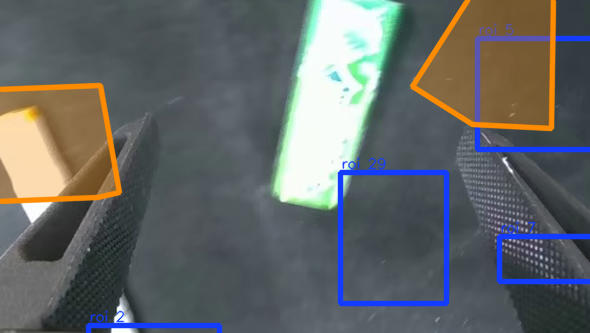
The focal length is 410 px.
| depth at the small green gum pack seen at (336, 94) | 0.14 m |
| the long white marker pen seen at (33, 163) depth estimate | 0.17 m |
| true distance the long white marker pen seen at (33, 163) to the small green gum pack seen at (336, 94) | 0.13 m |
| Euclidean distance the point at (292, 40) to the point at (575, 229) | 0.11 m |
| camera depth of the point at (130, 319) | 0.22 m |
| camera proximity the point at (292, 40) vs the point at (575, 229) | The point at (575, 229) |
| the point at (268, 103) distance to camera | 0.17 m |
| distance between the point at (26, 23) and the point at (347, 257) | 0.17 m |
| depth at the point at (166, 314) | 0.22 m |
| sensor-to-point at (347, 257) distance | 0.20 m |
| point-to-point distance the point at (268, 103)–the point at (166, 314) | 0.13 m |
